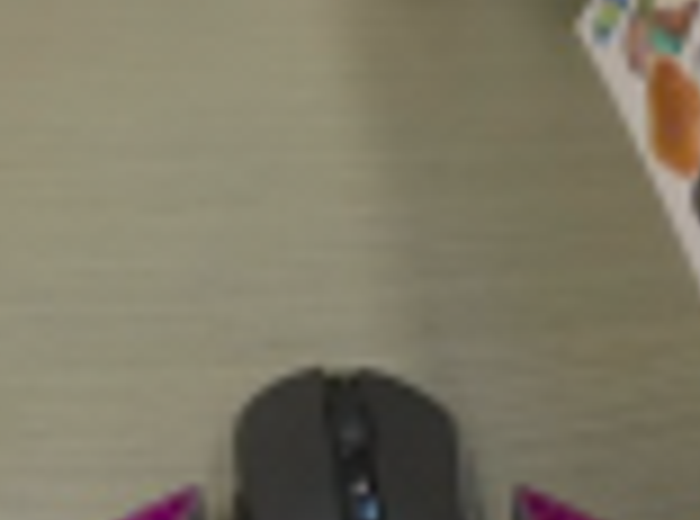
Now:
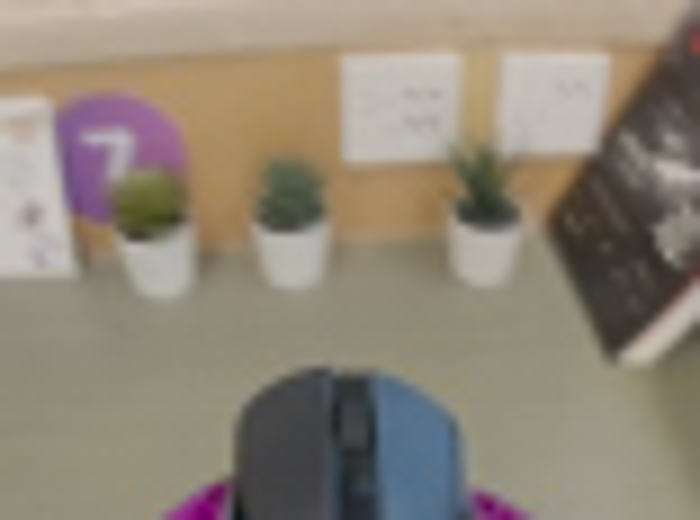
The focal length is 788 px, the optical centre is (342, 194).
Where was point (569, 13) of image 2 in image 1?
out of view
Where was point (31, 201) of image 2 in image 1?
out of view
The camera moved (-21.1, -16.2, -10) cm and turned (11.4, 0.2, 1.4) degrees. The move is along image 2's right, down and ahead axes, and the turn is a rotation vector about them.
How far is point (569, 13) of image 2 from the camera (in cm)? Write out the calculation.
Same point in image 1: out of view, so can't triangulate
Estimated depth ≈ 55.4 cm
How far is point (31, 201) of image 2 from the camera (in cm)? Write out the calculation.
Same point in image 1: out of view, so can't triangulate
Estimated depth ≈ 57.6 cm
